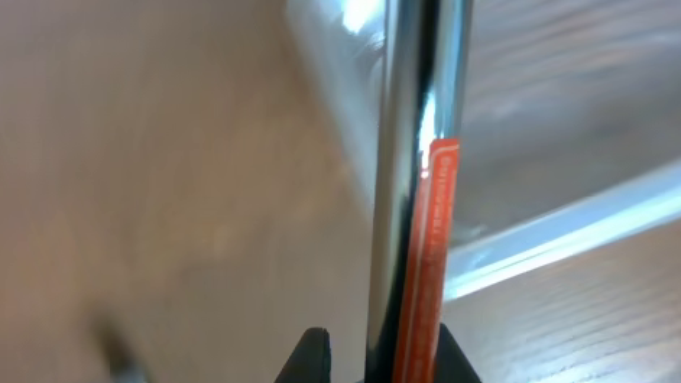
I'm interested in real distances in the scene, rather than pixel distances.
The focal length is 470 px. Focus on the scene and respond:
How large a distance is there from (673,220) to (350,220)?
0.216m

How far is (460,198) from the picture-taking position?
31.7 centimetres

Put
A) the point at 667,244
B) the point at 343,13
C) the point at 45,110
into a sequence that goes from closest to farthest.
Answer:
the point at 667,244
the point at 343,13
the point at 45,110

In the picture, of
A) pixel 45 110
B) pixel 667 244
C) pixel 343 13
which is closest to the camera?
pixel 667 244

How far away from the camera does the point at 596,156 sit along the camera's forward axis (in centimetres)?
30.0

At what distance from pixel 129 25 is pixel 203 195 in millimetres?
148

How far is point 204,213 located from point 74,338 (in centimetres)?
13.4

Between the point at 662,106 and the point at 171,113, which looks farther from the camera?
the point at 171,113

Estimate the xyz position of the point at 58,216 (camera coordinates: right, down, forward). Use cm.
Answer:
(-21.1, 1.8, 37.6)

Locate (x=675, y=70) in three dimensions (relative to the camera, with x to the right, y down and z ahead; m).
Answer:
(0.227, -0.082, 0.292)

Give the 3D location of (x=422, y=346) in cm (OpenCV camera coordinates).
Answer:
(1.2, 2.2, 6.7)

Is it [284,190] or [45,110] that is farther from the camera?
[45,110]

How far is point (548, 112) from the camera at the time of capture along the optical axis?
30.8 centimetres

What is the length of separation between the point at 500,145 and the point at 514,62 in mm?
59

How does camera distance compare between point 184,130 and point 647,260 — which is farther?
point 184,130

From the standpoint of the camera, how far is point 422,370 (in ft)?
0.223

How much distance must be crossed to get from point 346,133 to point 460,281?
13.0cm

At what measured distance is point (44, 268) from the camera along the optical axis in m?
0.375

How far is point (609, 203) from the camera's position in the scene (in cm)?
29.6

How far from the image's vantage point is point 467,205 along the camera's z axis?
31.5 centimetres

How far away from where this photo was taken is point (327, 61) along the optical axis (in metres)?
0.342

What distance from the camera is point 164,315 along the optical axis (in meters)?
0.353

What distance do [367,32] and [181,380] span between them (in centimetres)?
28.2
